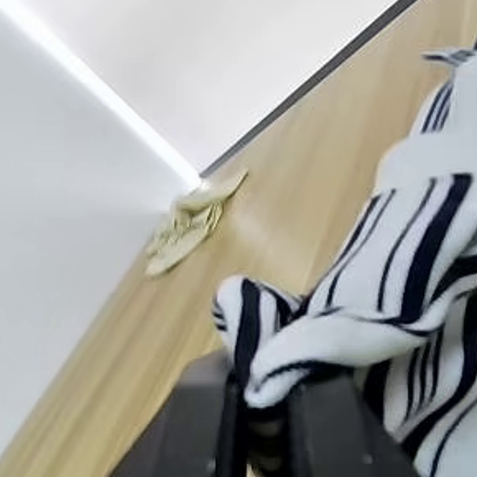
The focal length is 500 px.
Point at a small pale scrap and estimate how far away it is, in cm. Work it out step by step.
Pixel: (191, 221)
Edges: (147, 263), (237, 173)
Size in the image = sqrt((237 - 147)^2 + (263 - 173)^2) = 127 px
Real size ≈ 22.6 cm
Depth = focal length * real size / size in the image = 500 * 22.6 / 127 = 89.0 cm
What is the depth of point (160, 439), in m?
0.069
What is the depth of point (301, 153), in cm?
66.5
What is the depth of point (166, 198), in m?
1.042
